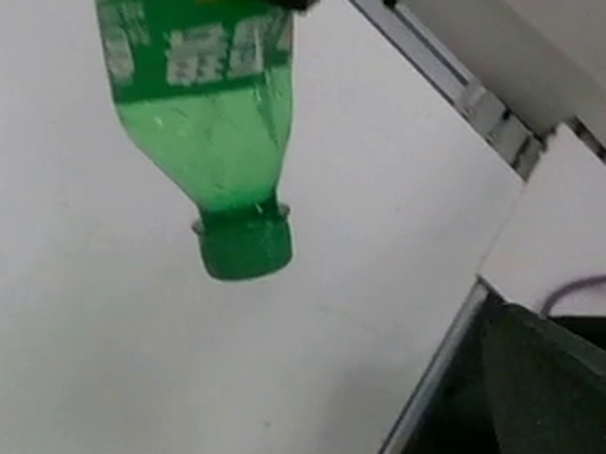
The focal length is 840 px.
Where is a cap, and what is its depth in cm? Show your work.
Location: (240, 250)
Endpoints: (201, 254), (291, 236)
Apparent size = sqrt((291 - 201)^2 + (254 - 236)^2) = 92 px
True size ≈ 2.9 cm
Depth = focal length * true size / apparent size = 840 * 2.9 / 92 = 26.5 cm
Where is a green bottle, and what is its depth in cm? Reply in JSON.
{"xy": [197, 52], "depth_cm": 23.1}
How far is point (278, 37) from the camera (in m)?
0.233
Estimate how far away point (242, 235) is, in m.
0.259
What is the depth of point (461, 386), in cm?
57.9
